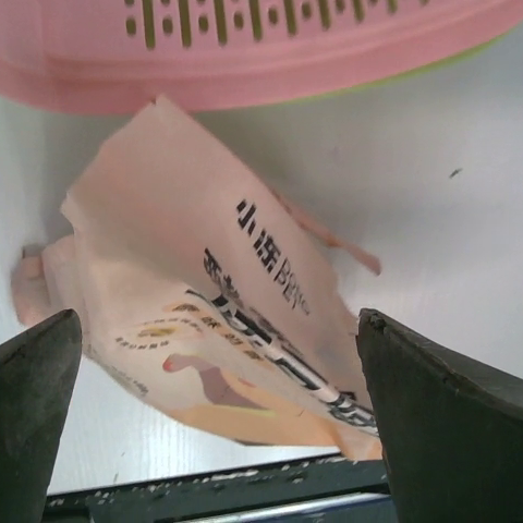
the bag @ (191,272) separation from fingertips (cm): 2
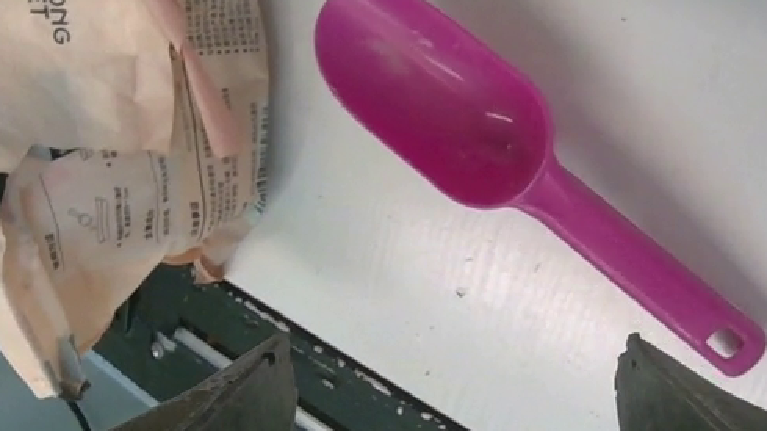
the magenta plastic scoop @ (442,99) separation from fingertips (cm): 16
